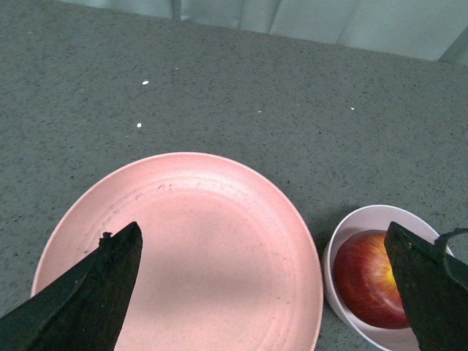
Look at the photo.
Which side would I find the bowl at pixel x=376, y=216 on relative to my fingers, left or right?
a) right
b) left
a)
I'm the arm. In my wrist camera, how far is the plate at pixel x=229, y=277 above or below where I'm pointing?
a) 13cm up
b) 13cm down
b)
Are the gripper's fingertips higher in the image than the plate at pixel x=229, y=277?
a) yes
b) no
a)
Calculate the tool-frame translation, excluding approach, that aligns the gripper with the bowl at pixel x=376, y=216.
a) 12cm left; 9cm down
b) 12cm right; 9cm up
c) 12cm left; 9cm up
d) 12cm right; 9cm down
d)
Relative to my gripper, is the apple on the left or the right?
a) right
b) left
a)
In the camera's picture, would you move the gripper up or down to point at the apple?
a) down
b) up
a)
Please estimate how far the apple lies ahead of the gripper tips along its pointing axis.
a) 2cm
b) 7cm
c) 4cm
b)
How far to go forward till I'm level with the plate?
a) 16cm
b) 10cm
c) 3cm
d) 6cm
b)
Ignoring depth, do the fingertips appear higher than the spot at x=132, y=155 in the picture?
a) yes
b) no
b)
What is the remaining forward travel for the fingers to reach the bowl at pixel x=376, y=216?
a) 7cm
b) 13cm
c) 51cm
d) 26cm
b)
